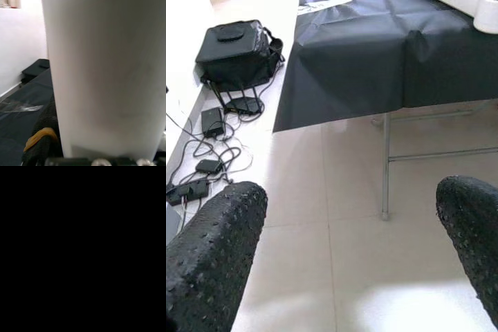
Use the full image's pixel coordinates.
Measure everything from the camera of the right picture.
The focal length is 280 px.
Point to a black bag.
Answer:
(237, 52)

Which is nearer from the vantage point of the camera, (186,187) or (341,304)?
(341,304)

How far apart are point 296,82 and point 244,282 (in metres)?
0.360

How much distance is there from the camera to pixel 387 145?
957 mm

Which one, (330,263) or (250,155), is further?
(250,155)

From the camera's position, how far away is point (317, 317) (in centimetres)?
80.8

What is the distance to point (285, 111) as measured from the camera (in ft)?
1.352

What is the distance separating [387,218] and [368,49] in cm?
69.3

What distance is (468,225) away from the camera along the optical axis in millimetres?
81

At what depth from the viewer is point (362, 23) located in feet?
1.394

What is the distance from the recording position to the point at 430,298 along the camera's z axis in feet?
2.617

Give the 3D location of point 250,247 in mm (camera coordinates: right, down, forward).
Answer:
(-25, 25, 84)

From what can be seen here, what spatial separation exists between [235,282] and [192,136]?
1495 millimetres

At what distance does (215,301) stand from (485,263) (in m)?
0.069

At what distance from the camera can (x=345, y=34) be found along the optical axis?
0.406 m

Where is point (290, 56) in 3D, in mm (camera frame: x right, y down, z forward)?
(-60, -157, 401)

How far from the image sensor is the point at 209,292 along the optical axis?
0.061 m

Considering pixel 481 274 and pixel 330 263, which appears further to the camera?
pixel 330 263
